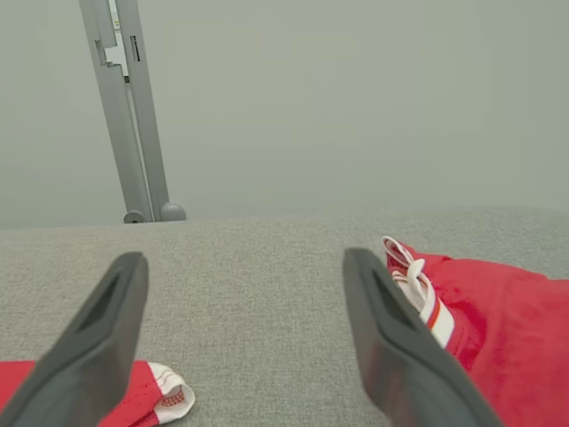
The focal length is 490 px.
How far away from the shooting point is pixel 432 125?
0.75 meters

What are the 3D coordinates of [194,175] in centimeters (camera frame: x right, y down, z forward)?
(-14.3, -5.9, 77.7)

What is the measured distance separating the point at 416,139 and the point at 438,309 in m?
0.53

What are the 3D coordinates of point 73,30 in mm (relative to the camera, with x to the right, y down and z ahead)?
(-292, -254, 660)

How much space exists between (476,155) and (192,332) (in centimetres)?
59.5

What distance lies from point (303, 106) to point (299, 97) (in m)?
0.01

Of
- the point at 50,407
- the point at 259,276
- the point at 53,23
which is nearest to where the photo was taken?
the point at 50,407

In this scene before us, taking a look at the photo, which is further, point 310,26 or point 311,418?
point 310,26

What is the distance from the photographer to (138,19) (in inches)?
26.40

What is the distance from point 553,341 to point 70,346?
0.25 metres

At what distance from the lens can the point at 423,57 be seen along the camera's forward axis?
2.317 ft

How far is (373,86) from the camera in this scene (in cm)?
72.2

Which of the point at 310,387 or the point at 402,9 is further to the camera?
the point at 402,9

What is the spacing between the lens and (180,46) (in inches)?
27.13

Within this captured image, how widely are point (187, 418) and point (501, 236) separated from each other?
307 mm

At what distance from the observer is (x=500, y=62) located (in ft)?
2.34

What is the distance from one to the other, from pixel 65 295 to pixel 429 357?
33.0cm

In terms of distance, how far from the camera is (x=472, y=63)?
27.99 inches

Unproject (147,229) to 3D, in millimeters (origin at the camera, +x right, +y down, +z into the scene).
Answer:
(-131, 15, 462)

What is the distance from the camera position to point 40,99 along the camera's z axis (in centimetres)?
69.9

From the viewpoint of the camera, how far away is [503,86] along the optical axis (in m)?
0.73

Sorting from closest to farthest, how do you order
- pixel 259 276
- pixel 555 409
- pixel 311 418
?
1. pixel 555 409
2. pixel 311 418
3. pixel 259 276
